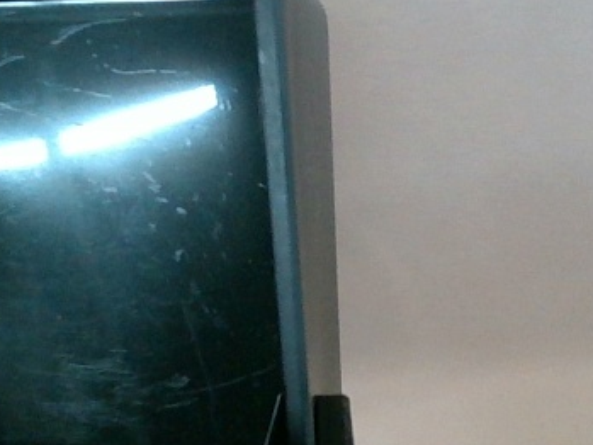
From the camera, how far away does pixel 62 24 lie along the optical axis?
7.72 inches

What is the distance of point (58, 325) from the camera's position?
236 millimetres

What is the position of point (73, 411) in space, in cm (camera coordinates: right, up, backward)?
(-7.9, -6.7, -24.5)

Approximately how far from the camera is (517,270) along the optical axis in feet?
1.20

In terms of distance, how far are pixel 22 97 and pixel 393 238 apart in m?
0.21

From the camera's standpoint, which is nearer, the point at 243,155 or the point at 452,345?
the point at 243,155

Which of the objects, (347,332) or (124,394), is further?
(347,332)

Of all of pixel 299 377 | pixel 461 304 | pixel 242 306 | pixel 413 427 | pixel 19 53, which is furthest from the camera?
pixel 413 427

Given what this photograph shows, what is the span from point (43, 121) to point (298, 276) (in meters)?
0.12

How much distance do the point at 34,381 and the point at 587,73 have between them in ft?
0.94

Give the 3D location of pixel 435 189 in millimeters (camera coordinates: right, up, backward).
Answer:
(75, 18, -349)

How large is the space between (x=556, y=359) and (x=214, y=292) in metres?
0.25

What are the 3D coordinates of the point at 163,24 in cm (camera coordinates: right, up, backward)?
(-3.8, 5.8, -19.3)

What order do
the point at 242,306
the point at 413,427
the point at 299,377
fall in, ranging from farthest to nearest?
the point at 413,427 > the point at 242,306 > the point at 299,377

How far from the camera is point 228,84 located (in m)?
0.20

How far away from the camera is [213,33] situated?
0.637ft

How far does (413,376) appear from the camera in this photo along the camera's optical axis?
1.289 ft

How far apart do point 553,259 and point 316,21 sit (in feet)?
0.80

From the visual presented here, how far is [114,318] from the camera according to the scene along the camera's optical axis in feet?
0.76

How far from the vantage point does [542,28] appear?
1.036 feet

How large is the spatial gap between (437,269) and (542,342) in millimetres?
83

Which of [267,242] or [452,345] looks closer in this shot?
[267,242]

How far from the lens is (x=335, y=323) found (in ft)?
0.68
